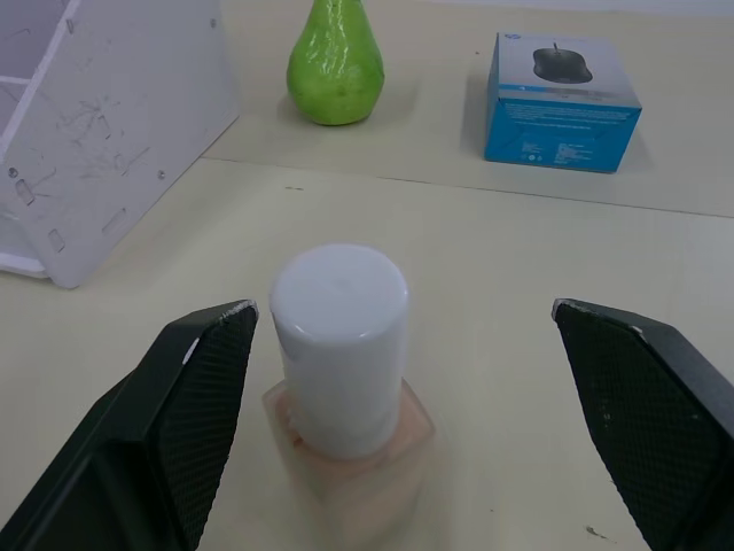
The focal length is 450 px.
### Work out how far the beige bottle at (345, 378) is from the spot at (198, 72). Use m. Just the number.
0.271

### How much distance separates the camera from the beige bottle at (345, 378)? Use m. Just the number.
0.079

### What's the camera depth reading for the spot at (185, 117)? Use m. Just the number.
0.279

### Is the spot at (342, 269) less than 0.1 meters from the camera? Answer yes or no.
yes

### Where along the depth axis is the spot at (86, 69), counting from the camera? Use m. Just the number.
0.203

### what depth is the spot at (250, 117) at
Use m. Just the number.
0.339

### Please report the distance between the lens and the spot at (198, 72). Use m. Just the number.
0.283

